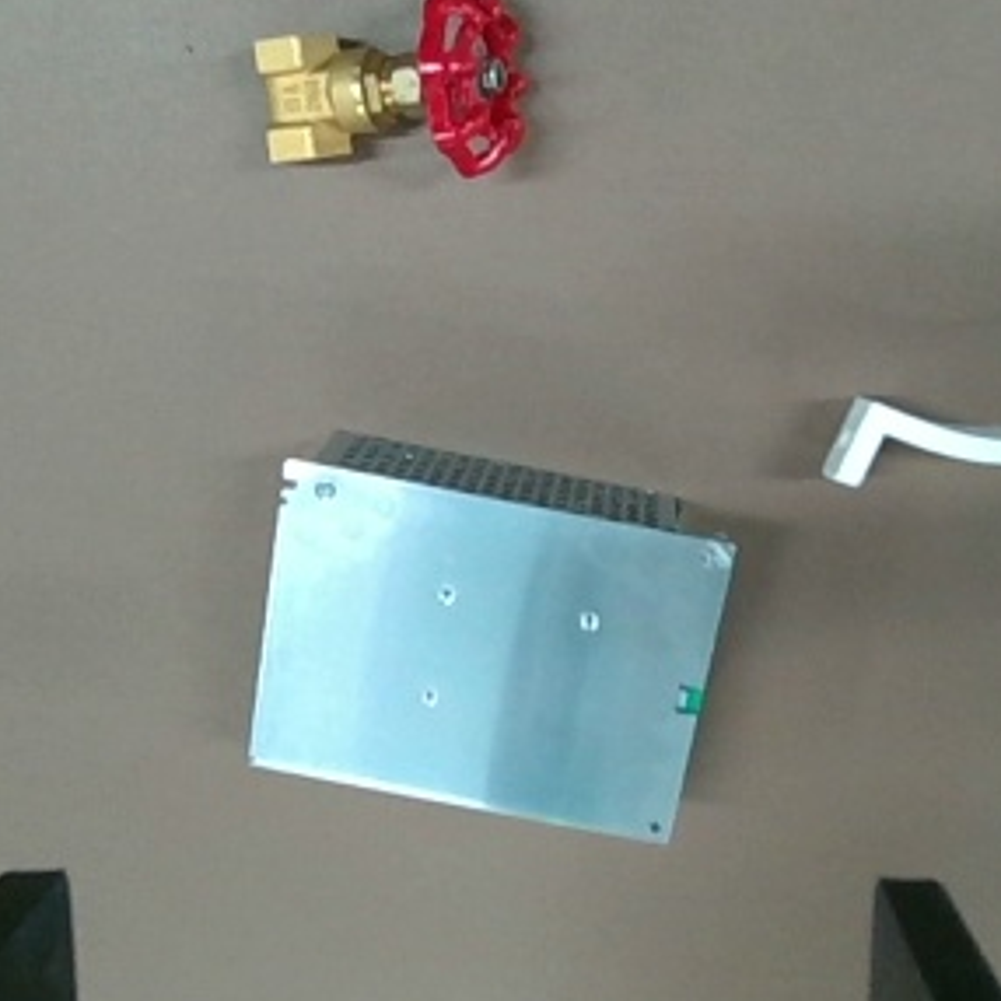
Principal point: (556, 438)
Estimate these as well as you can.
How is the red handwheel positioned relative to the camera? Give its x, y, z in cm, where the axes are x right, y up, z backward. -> (-2.3, 9.3, -35.3)
